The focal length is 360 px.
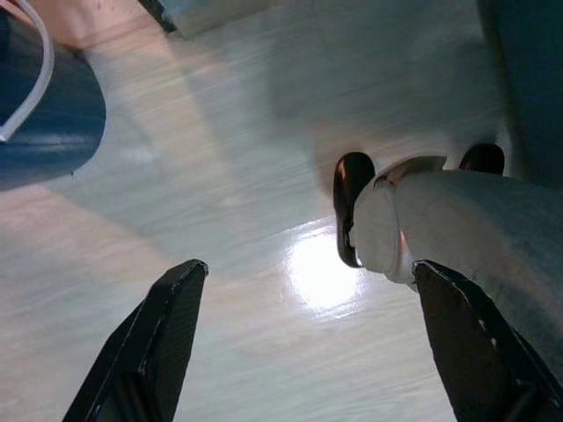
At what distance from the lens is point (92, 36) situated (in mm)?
581

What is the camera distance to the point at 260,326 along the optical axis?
0.67 meters

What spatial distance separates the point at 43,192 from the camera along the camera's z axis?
0.63 meters

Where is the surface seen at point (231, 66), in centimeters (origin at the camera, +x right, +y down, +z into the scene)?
(-8.6, -23.4, 58.2)

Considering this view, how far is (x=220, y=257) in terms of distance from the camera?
2.111 feet

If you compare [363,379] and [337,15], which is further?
[363,379]

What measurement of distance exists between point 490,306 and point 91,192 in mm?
669

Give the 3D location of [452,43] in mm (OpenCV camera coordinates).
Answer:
(270, -268, 572)

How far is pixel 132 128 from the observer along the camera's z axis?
1.985 ft

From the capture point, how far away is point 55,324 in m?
0.67

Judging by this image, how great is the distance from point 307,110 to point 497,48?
12.76 inches

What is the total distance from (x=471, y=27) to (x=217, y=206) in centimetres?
50.4

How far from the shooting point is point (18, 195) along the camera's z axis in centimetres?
62.9

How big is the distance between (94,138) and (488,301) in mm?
638

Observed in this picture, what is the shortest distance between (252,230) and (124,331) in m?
0.56

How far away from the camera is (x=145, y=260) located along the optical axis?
2.105 ft

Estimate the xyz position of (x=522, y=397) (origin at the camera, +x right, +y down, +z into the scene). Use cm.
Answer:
(4.4, 3.5, 6.6)

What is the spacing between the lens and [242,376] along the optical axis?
0.68 metres

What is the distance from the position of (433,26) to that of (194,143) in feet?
1.40
